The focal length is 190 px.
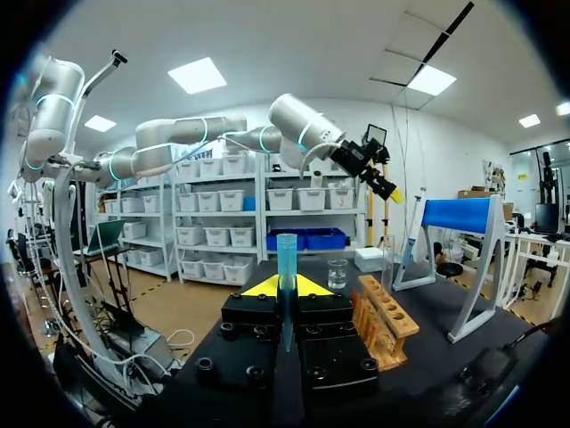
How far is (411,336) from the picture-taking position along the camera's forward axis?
246 mm

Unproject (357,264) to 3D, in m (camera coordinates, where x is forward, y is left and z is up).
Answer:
(0.721, -0.285, -0.228)

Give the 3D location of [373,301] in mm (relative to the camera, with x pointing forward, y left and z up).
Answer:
(315, -169, -185)

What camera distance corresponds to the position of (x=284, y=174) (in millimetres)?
2003

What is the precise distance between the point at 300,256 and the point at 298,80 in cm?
227.2

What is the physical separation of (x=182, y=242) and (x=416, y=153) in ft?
11.951

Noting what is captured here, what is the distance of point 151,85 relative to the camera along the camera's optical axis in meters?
1.602

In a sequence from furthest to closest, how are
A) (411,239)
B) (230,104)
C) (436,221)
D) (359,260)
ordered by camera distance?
1. (230,104)
2. (359,260)
3. (411,239)
4. (436,221)

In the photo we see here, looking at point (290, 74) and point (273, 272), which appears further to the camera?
point (290, 74)

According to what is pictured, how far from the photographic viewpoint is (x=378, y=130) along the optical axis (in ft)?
5.546

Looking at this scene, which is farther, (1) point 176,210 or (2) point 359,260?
(1) point 176,210

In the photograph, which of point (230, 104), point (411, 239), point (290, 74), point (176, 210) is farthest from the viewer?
point (230, 104)

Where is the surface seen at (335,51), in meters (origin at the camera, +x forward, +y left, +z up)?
(1.443, -0.500, 1.696)

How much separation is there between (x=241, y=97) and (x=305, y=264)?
2.615 m

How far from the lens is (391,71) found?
63.24 inches

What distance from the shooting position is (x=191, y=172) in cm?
210.6

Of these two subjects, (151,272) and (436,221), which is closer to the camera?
(436,221)

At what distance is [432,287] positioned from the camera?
41.1 centimetres

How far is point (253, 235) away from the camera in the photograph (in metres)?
2.156

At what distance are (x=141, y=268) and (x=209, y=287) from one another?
52.70 inches

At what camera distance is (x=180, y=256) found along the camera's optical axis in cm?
221.5

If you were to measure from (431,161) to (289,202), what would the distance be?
246.7 centimetres

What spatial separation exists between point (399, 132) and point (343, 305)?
313.4 cm
